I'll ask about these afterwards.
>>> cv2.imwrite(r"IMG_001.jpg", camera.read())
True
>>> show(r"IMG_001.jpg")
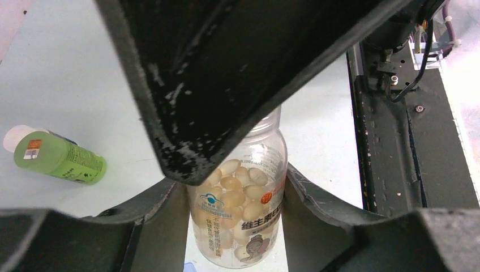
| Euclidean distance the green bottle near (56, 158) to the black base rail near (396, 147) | 0.448 m. |
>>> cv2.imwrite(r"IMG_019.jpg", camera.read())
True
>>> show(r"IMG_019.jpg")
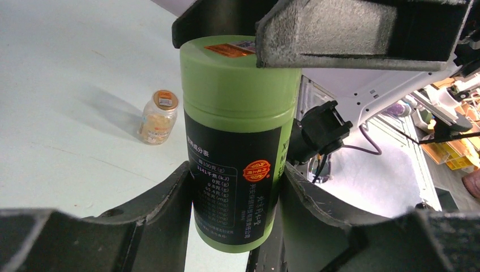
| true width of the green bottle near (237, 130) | 0.044 m. |
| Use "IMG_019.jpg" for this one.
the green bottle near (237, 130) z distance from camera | 0.090 m. |
